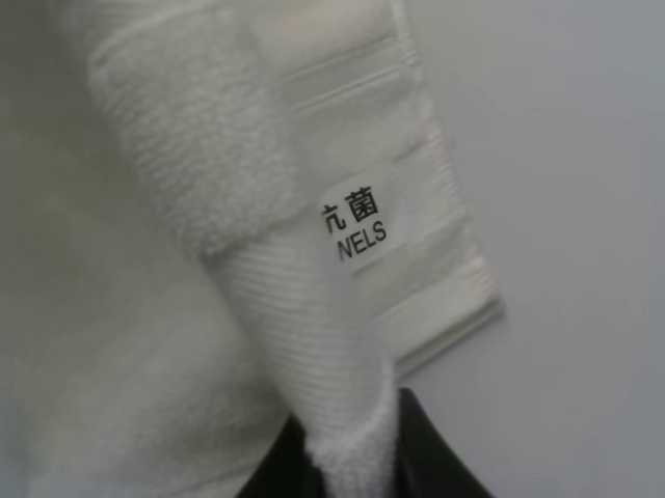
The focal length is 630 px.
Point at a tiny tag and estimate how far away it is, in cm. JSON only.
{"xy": [358, 206], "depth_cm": 21.8}
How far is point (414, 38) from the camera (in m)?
0.224
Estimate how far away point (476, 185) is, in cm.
23.6
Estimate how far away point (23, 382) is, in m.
0.185
